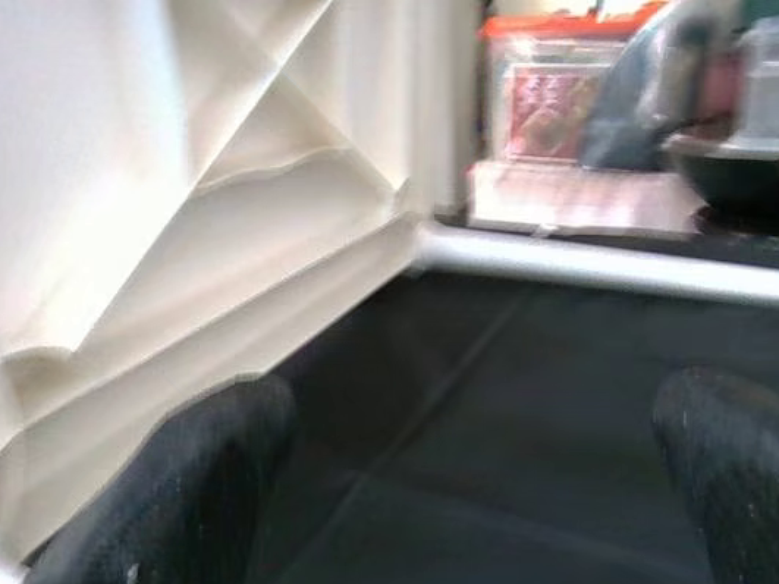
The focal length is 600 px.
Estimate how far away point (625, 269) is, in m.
0.473
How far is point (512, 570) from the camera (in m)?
0.241
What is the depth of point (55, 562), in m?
0.060
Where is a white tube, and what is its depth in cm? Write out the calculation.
Position in the image: (446, 248)
Edge pixels: (624, 289), (628, 252)
Size in the image = sqrt((628 - 624)^2 + (289 - 252)^2) = 37 px
Physical size: about 3.1 cm
Depth = focal length * physical size / size in the image = 600 * 3.1 / 37 = 50.3 cm
